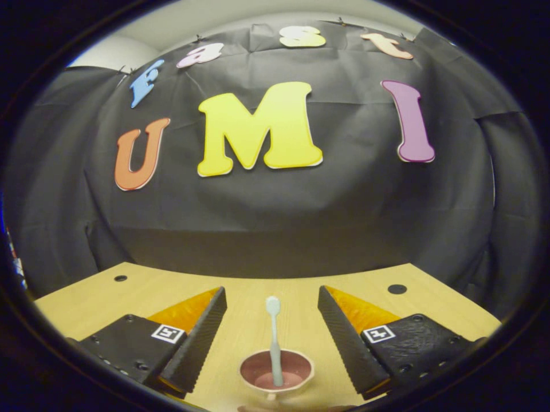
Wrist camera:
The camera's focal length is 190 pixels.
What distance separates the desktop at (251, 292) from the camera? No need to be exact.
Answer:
The desktop at (251, 292) sits about 42cm away.
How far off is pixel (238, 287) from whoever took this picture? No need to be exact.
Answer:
Looks like 45cm.
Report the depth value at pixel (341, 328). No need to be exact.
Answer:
I'd say 8cm.
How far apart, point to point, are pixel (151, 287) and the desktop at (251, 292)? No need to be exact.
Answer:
About 30cm.
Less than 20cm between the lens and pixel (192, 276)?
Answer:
no
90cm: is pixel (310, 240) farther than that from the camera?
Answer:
no
